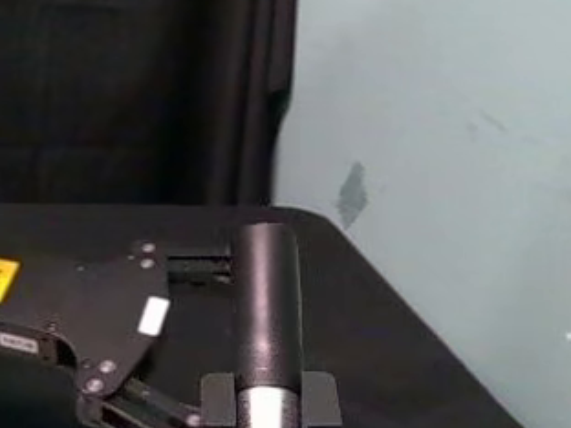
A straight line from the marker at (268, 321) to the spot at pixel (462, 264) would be 469 mm long.
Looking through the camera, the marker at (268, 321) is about 156 mm away.
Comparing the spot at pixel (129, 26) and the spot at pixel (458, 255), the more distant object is the spot at pixel (129, 26).
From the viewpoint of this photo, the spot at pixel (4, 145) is 879 mm away.
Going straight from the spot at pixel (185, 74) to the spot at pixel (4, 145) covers 258 mm.
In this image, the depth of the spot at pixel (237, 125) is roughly 993 mm.
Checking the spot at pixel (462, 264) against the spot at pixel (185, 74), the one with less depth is the spot at pixel (462, 264).
